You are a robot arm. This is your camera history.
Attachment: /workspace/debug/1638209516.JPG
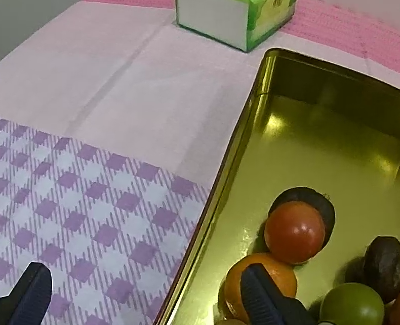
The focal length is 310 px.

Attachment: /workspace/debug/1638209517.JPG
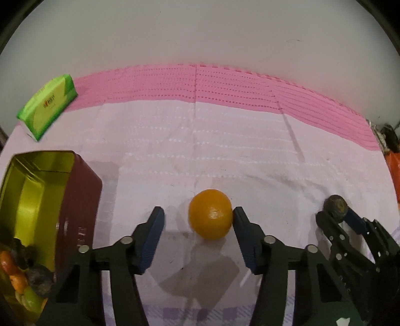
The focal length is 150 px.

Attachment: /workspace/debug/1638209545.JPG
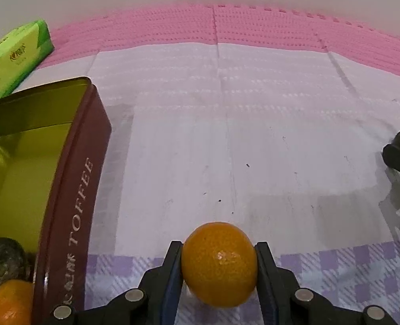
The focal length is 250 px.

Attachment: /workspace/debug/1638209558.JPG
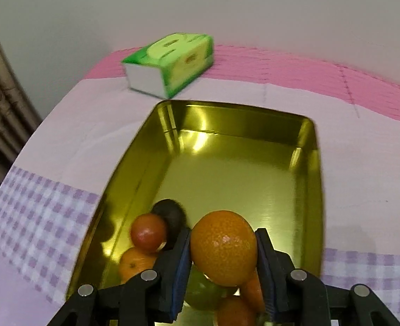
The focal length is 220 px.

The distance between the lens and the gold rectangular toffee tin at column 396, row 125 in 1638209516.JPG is 23.7 centimeters.
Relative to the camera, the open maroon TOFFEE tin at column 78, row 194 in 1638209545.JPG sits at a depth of 13.9 centimeters.
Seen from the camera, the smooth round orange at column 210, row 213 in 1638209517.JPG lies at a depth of 10.7 centimeters.
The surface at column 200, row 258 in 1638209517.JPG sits 11.6 centimeters from the camera.
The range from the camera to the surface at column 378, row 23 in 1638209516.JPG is 40.4 centimeters.
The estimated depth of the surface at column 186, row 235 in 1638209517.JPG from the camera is 12.5 centimeters.
